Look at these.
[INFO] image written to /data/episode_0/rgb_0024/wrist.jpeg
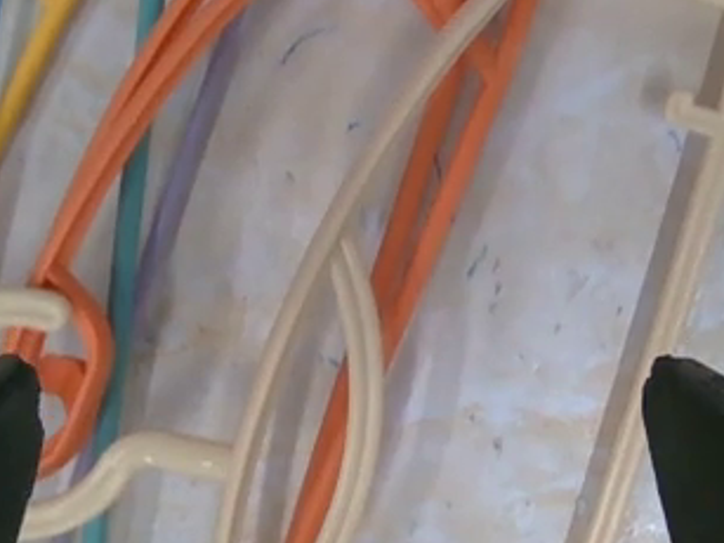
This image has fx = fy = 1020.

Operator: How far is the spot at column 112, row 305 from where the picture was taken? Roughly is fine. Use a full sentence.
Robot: The range from the camera to the spot at column 112, row 305 is 30 centimetres.
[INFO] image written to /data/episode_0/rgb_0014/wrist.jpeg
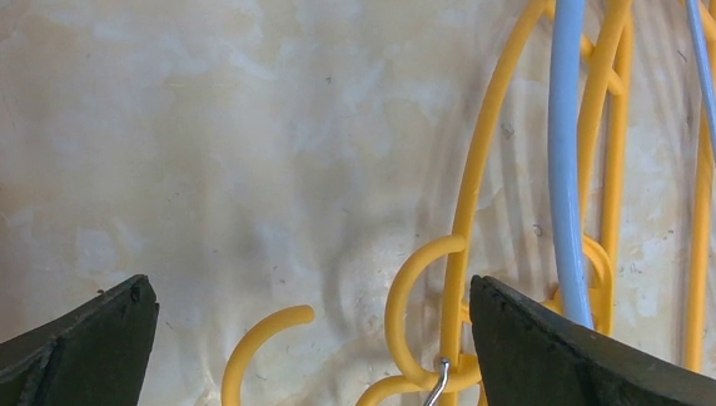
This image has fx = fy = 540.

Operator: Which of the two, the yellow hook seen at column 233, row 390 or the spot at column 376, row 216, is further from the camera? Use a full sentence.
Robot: In terms of distance to the camera, between the yellow hook seen at column 233, row 390 and the spot at column 376, row 216 the larger belongs to the spot at column 376, row 216.
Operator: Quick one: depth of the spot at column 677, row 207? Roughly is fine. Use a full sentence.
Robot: Looking through the camera, the spot at column 677, row 207 is about 28 centimetres away.
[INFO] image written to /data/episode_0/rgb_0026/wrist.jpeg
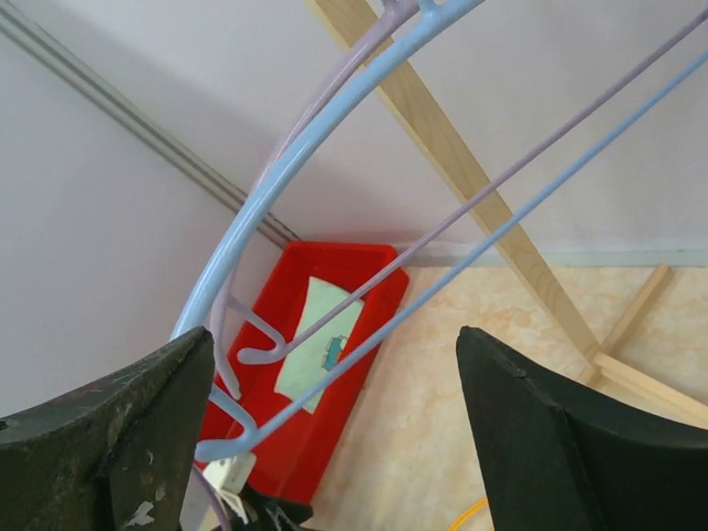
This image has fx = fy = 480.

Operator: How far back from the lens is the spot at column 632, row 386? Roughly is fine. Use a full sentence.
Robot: Looking through the camera, the spot at column 632, row 386 is about 50 centimetres away.
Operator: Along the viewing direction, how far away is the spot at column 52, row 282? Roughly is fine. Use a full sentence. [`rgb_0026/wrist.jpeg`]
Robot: From where the picture was taken, the spot at column 52, row 282 is about 71 centimetres away.
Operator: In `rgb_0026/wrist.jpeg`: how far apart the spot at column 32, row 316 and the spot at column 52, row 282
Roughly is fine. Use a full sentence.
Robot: The spot at column 32, row 316 and the spot at column 52, row 282 are 6 centimetres apart.
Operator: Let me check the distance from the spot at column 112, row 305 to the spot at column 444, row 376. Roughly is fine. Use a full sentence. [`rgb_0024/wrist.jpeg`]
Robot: From the spot at column 112, row 305 to the spot at column 444, row 376 it is 10 centimetres.
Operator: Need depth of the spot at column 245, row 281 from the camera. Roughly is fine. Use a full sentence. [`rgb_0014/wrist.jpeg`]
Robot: The spot at column 245, row 281 is at a depth of 20 centimetres.
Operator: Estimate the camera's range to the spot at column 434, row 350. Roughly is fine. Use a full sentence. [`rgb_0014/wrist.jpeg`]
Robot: The camera is separated from the spot at column 434, row 350 by 23 centimetres.
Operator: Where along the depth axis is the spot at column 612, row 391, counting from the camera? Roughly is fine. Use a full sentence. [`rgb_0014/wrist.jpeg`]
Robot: In camera coordinates, the spot at column 612, row 391 has a depth of 8 centimetres.
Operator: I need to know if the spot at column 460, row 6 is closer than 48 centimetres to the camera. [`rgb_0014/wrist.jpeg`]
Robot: yes
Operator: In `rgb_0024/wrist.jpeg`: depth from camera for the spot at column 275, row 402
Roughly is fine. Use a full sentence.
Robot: The picture puts the spot at column 275, row 402 at a depth of 30 centimetres.
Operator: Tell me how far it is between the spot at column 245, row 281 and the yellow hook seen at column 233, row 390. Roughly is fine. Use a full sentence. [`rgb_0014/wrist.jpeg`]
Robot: In the real scene, the spot at column 245, row 281 and the yellow hook seen at column 233, row 390 are separated by 4 centimetres, point to point.
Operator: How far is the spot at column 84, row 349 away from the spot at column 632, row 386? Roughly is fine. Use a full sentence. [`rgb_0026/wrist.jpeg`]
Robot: A straight line from the spot at column 84, row 349 to the spot at column 632, row 386 would be 75 centimetres long.
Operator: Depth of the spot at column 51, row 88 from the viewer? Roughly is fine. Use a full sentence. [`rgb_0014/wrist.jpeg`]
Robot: The spot at column 51, row 88 has a depth from the camera of 18 centimetres.
